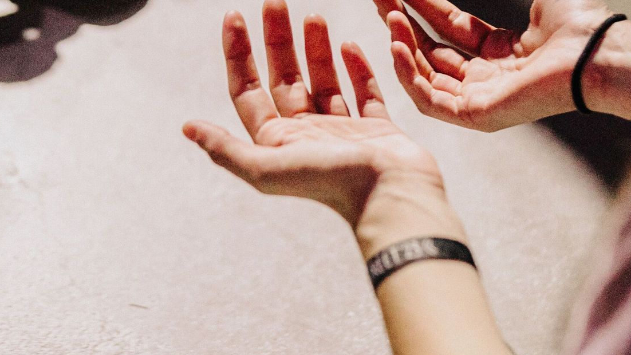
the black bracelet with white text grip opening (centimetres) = 1.3
